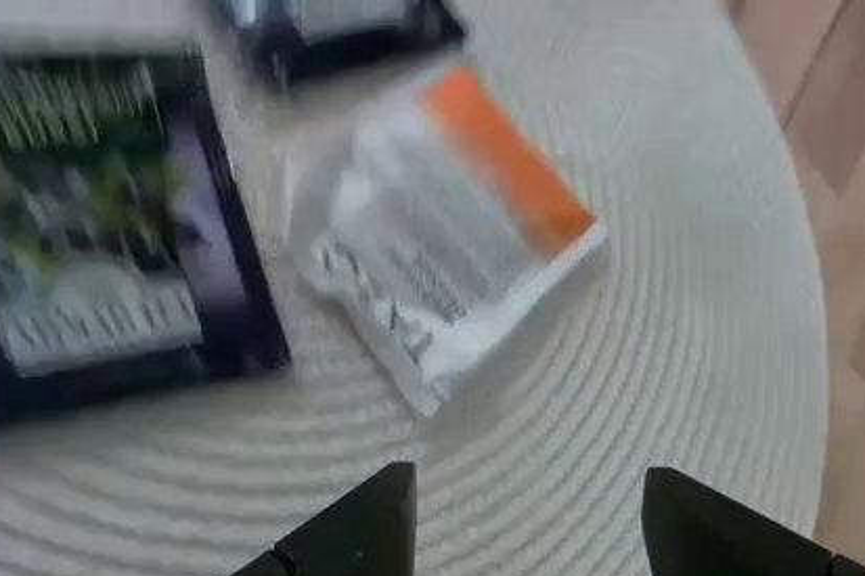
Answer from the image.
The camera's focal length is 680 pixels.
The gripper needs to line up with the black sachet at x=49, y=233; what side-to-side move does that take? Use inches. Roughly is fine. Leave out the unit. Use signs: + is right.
-4

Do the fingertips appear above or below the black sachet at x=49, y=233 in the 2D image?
below

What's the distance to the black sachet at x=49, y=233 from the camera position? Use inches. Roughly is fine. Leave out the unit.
5

